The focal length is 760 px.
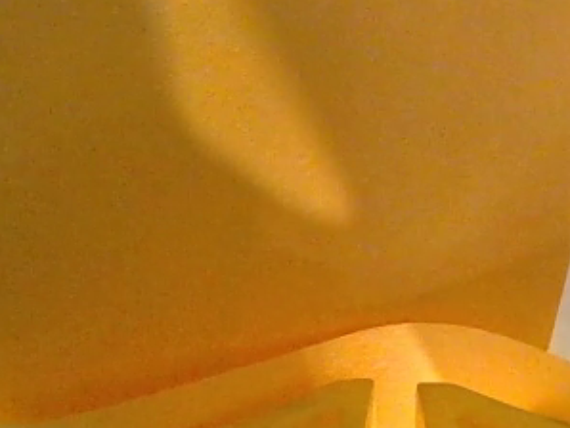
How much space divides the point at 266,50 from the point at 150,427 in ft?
0.144

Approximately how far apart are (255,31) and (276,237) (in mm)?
25

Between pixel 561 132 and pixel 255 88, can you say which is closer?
pixel 255 88

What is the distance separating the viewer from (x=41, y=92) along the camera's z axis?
0.237 feet

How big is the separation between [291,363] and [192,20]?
0.045 m

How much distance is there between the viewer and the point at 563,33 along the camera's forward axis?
0.361ft

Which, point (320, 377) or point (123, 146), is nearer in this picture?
point (123, 146)

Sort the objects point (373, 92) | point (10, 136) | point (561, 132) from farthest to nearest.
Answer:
point (561, 132) > point (373, 92) > point (10, 136)

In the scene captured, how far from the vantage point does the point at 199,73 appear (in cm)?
8.0

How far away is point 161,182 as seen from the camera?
82 mm

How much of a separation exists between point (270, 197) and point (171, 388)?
24 millimetres

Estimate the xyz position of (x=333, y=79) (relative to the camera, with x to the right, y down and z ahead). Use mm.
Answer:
(6, -16, 89)

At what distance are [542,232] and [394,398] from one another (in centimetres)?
3.8

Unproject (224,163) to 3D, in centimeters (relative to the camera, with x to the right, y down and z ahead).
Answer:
(-0.6, -0.6, 8.5)

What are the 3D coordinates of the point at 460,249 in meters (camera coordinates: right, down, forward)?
(0.026, 0.005, 0.111)

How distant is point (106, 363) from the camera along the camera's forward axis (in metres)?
0.085

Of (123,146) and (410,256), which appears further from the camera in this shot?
(410,256)

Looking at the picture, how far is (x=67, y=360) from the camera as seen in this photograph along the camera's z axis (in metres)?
0.082

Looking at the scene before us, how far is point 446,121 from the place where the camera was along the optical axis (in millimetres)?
101

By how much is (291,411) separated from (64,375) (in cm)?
2.4

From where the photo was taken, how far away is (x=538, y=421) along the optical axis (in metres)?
0.078

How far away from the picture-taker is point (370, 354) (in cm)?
10.5

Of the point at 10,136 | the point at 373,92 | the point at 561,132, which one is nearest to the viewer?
the point at 10,136
